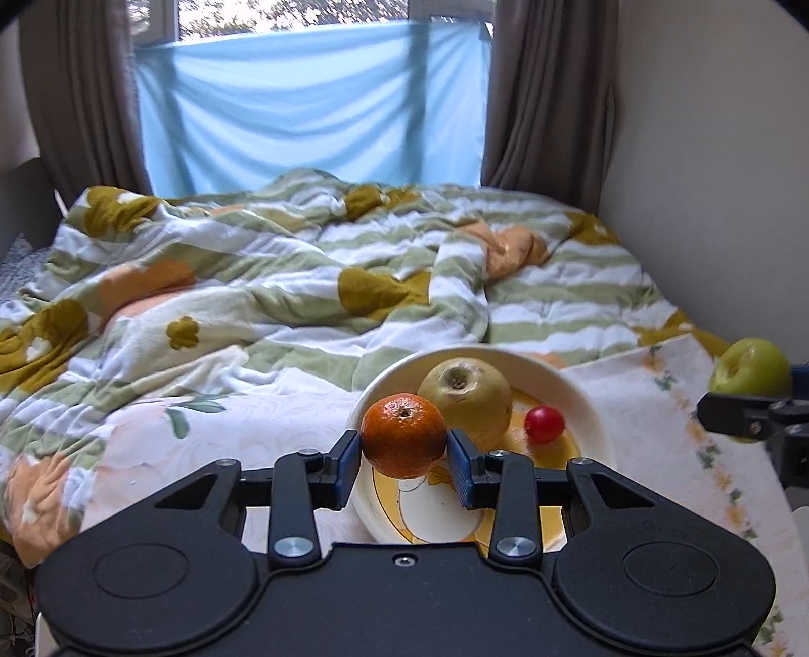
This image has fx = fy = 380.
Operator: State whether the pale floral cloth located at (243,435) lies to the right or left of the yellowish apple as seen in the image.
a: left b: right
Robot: a
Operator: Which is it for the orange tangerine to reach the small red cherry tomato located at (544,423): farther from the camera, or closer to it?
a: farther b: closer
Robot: a
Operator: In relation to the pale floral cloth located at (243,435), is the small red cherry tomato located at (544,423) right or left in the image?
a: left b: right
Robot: b
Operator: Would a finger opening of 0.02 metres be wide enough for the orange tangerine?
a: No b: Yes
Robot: a
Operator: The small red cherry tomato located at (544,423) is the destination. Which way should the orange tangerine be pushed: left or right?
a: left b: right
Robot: b
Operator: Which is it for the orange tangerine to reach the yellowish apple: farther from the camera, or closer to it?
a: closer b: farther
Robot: b
